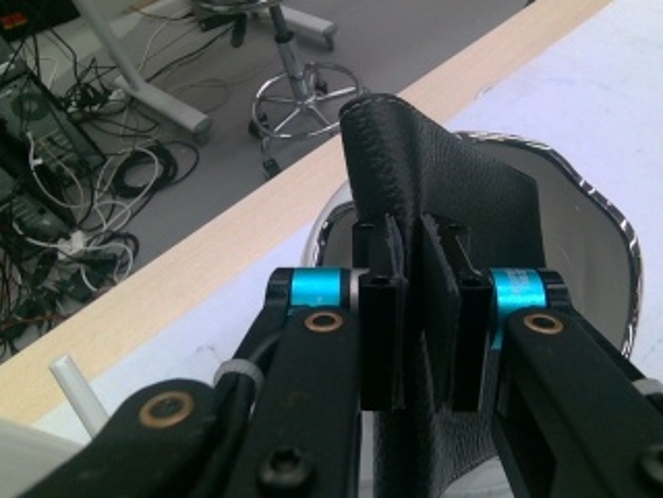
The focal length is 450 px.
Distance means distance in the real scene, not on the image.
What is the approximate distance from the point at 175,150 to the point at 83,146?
0.27 m

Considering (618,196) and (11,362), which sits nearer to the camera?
(618,196)

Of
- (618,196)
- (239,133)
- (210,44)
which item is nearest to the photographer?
(618,196)

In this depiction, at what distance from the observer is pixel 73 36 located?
2.06 meters

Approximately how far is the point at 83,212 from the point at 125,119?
421 mm

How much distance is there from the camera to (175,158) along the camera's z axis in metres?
1.41

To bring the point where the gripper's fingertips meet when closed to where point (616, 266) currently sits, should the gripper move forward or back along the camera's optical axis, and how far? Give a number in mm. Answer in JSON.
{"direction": "forward", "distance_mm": 52}

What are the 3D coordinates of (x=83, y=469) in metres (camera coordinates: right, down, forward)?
(-0.028, 0.025, 0.053)

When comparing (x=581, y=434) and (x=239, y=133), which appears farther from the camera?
(x=239, y=133)

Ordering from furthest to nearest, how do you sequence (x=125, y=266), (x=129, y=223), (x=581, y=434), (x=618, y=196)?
(x=129, y=223)
(x=125, y=266)
(x=618, y=196)
(x=581, y=434)

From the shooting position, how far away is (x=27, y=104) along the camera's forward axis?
1.27m

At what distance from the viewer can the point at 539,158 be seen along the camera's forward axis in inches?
6.95

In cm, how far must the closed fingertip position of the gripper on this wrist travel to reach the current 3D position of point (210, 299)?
21.0

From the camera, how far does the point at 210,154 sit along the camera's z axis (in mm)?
1381

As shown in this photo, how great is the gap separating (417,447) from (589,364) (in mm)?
49

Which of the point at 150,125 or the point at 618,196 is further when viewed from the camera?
the point at 150,125

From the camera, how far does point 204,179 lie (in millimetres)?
1322

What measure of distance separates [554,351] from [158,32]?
7.207ft

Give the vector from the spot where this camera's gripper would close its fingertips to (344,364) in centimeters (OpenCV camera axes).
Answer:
(-1.7, 1.0, -4.6)

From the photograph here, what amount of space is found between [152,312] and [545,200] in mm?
256

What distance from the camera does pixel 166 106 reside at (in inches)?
58.09

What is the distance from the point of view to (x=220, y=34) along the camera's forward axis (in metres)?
1.80

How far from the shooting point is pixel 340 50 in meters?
1.55

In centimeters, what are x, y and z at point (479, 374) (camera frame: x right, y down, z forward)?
(2.9, 2.4, 8.4)

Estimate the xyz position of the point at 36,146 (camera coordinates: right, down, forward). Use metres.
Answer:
(-0.821, -0.287, 1.310)

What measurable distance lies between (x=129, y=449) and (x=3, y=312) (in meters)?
1.44

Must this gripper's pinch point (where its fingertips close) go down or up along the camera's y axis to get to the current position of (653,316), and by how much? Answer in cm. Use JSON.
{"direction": "down", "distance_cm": 3.0}
